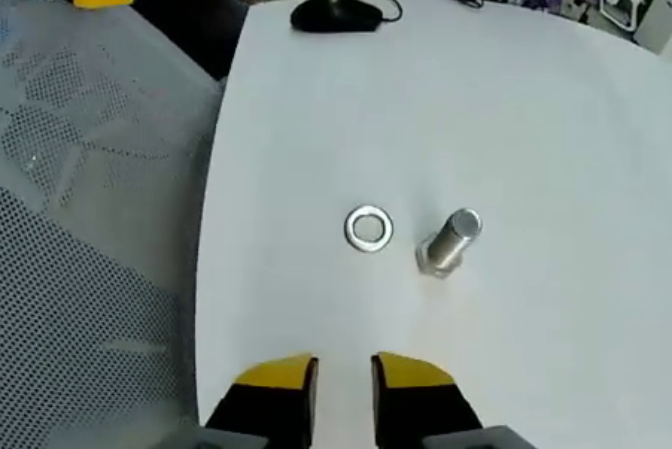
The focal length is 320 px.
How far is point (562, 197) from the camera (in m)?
0.24
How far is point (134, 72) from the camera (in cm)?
22.0
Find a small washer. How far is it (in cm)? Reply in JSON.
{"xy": [365, 245], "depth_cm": 23.0}
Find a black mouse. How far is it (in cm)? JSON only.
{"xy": [333, 11], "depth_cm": 32.5}
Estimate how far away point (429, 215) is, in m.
0.24
